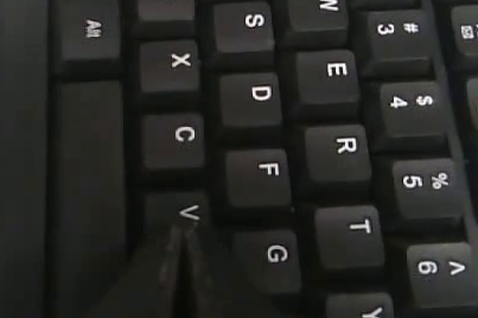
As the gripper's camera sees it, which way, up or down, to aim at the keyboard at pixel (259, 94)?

Direction: up.

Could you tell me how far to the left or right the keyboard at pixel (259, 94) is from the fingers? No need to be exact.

Roughly 2 cm to the right.

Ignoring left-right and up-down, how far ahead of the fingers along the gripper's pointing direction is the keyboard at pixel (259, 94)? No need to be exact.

I'd say 3 cm.

